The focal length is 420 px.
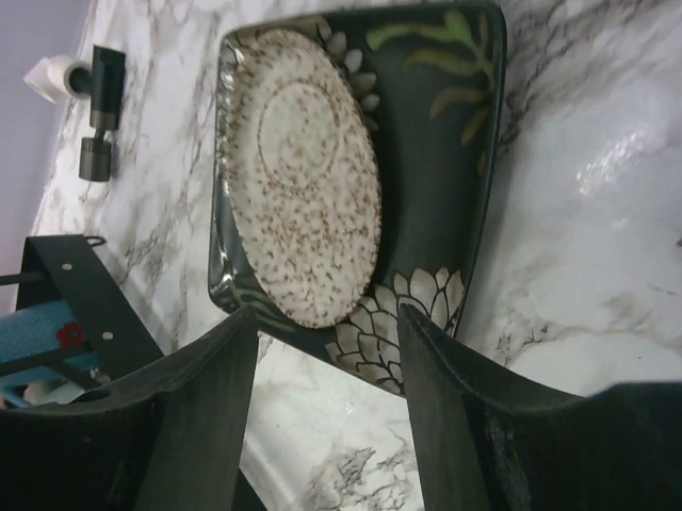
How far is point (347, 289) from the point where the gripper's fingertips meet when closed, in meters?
0.094

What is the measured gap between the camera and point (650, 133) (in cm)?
16.7

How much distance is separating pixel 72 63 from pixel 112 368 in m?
0.298

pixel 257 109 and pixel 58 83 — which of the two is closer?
pixel 257 109

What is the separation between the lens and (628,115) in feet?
0.560

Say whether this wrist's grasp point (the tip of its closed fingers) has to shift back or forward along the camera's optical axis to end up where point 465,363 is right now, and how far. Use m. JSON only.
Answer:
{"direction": "back", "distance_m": 0.060}

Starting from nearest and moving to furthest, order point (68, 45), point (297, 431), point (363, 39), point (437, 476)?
point (437, 476), point (363, 39), point (297, 431), point (68, 45)

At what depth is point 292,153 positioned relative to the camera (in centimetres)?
25.8

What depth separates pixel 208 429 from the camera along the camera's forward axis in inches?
3.53

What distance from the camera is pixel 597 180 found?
180mm

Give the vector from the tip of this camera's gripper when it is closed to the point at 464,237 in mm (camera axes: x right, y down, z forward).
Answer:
(63, -29, 48)

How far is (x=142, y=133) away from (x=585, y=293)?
389mm

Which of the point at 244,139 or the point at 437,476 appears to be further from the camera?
the point at 244,139

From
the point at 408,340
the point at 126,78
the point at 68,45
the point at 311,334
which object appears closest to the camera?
the point at 408,340

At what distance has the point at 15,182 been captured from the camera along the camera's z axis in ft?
1.800

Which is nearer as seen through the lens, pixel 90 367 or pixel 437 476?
pixel 437 476

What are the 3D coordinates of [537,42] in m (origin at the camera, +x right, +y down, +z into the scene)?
(0.088, -0.098, 0.188)

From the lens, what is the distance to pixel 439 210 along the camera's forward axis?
0.676ft

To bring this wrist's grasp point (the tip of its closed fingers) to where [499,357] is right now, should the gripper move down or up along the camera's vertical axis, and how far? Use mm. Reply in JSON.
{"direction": "down", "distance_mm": 32}

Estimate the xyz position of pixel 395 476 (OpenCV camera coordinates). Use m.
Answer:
(0.033, 0.138, 0.263)

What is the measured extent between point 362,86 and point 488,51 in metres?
0.072

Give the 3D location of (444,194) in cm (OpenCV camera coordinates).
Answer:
(4.9, -3.1, 20.2)

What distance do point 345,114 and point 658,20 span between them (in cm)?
14.0

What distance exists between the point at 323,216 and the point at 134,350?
0.234 meters

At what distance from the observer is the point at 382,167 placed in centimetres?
23.2

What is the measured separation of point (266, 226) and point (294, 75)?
9.5 cm

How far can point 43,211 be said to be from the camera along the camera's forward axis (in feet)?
1.894
